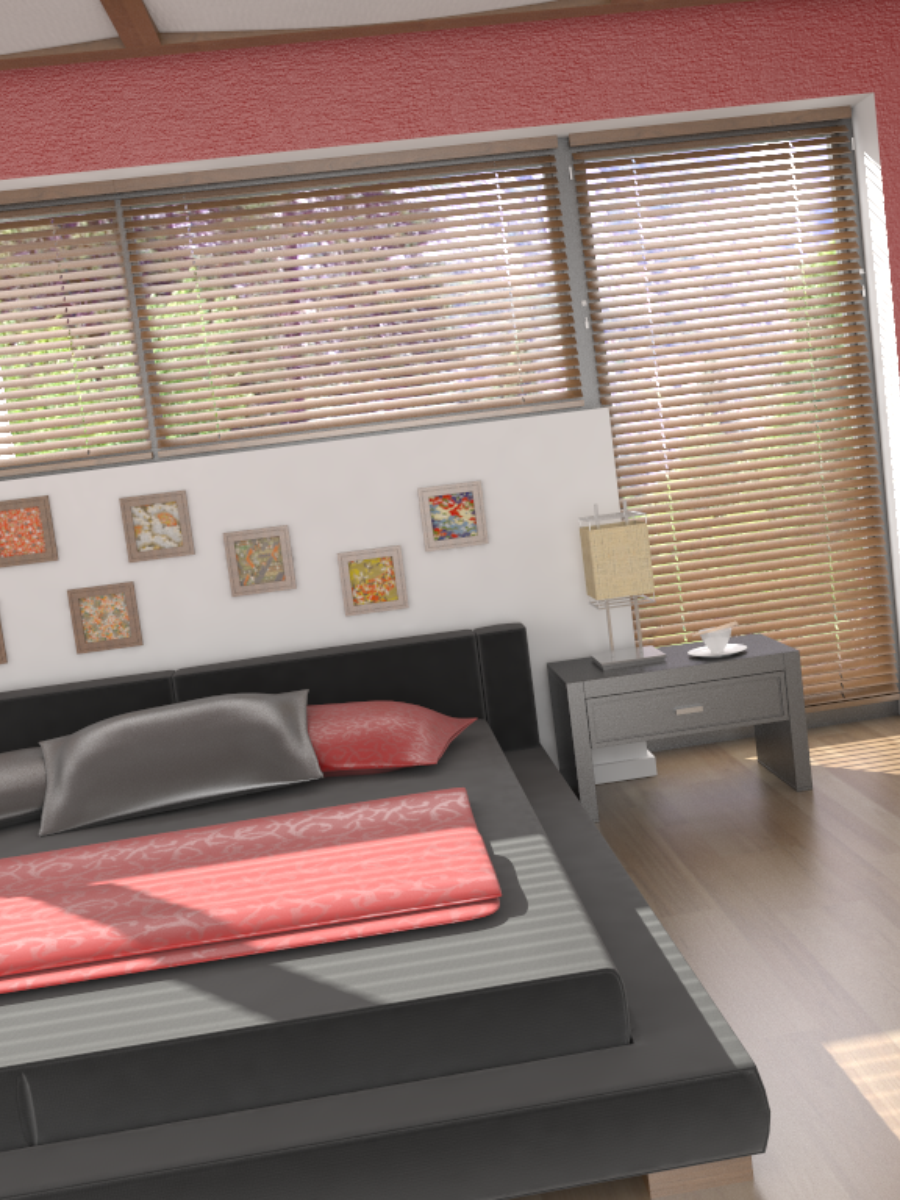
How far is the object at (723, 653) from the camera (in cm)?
419.5
